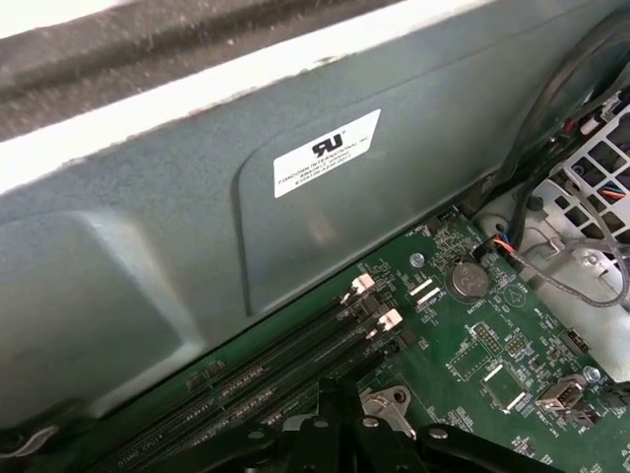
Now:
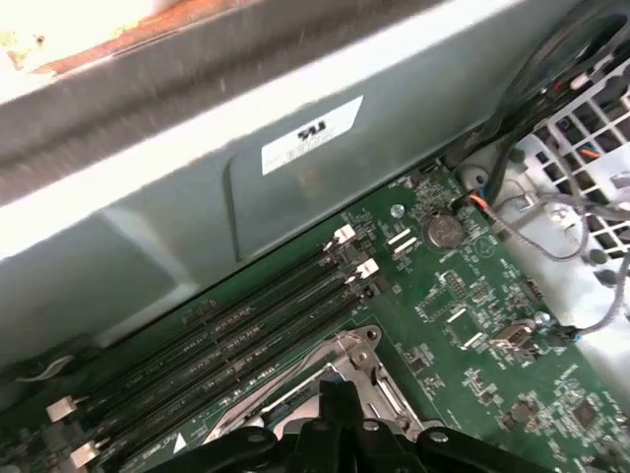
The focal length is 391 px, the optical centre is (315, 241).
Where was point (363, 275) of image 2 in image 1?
[386, 327]
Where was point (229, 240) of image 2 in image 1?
[239, 285]
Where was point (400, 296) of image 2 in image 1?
[427, 352]
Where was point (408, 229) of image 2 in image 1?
[429, 279]
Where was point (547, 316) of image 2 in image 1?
[597, 372]
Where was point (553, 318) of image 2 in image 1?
[604, 374]
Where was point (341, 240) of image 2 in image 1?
[359, 291]
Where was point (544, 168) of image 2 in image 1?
[566, 214]
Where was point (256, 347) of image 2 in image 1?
[269, 414]
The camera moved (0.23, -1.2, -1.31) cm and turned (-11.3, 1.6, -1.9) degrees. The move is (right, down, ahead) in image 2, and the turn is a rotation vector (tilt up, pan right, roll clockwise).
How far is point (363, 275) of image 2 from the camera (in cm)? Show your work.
Match in image 1: (386, 327)
Lens distortion: small
With the camera's turn undone = (386, 327) rotated by (11.3, -1.6, 1.9) degrees = (372, 250)
Disparity in y = 250 - 275 = -25 px
Pixels from centre = 250 - 241 = 9 px
Depth = (focal length · move down - pixels from centre · move ahead) / disparity = (391 · (-1.2) - 9 · (-1.31)) / (-25) = (-469.2 - (-11.79)) / (-25) = -457.41 / (-25) = 18.3 cm
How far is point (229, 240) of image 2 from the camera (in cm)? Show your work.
Match in image 1: (239, 285)
Lens distortion: small
With the camera's turn undone = (239, 285) rotated by (11.3, -1.6, 1.9) degrees = (228, 205)
Disparity in y = 205 - 240 = -35 px
Pixels from centre = 205 - 241 = -36 px
Depth = (focal length · move down - pixels from centre · move ahead) / disparity = (391 · (-1.2) - (-36) · (-1.31)) / (-35) = (-469.2 - 47.16) / (-35) = -516.36 / (-35) = 14.8 cm
